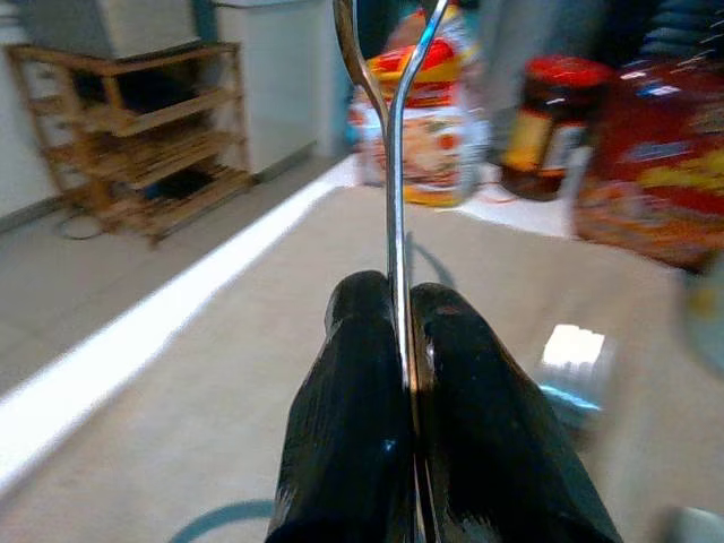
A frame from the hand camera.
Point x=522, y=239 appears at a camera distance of 35 cm.
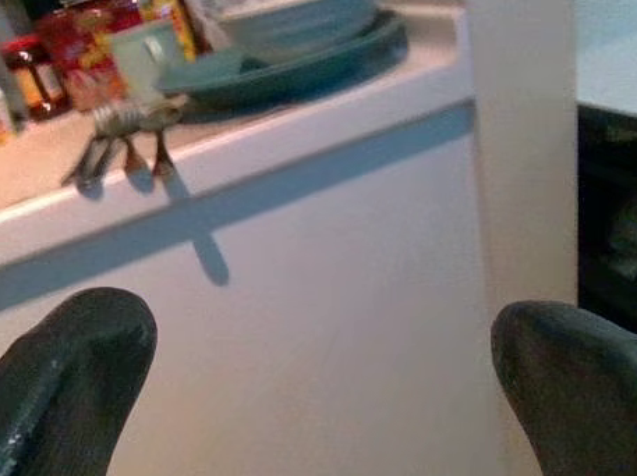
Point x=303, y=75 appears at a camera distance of 44 cm.
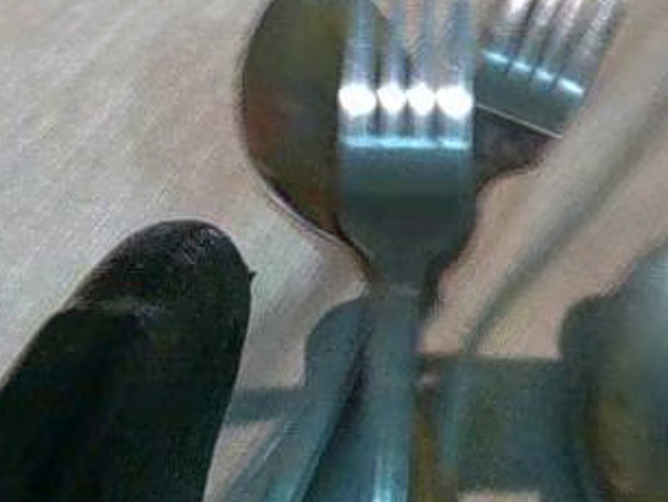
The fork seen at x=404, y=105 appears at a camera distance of 15 cm.
